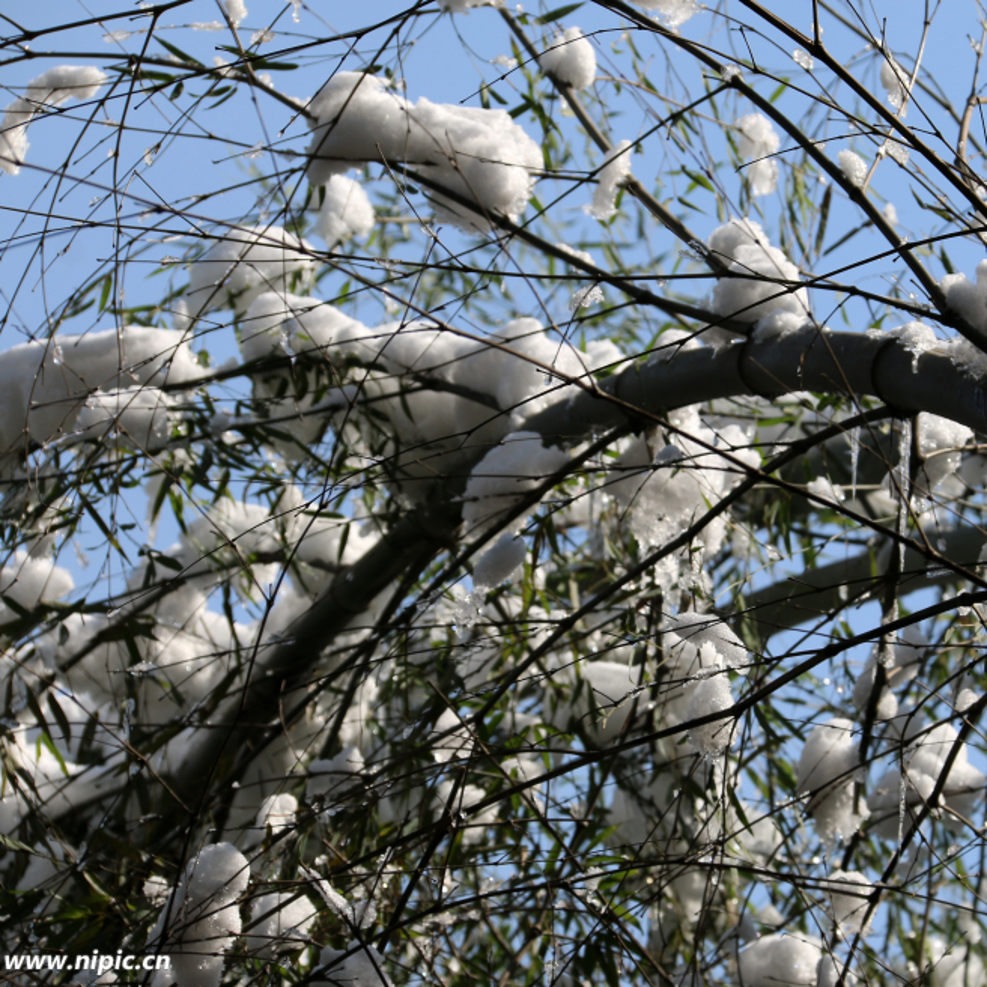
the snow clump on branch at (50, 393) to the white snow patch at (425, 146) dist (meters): 0.5
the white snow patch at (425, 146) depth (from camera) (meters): 1.1
